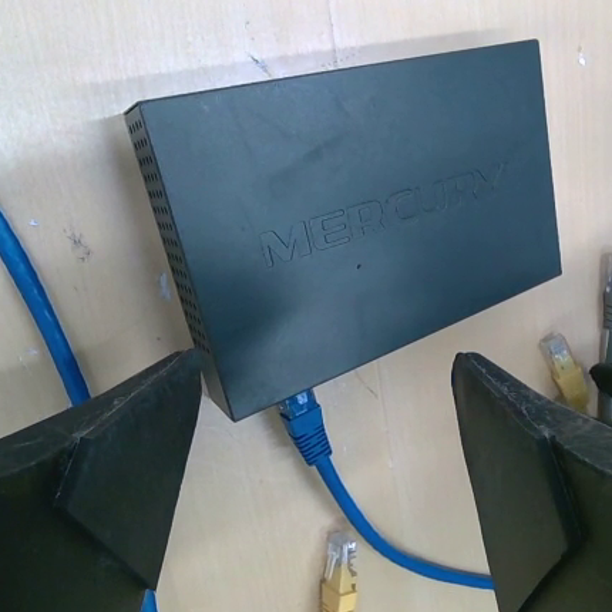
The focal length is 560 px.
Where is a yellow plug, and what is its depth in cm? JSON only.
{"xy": [339, 581], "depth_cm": 22.9}
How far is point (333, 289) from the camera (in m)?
0.187
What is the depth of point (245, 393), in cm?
17.6
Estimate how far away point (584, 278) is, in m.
0.294
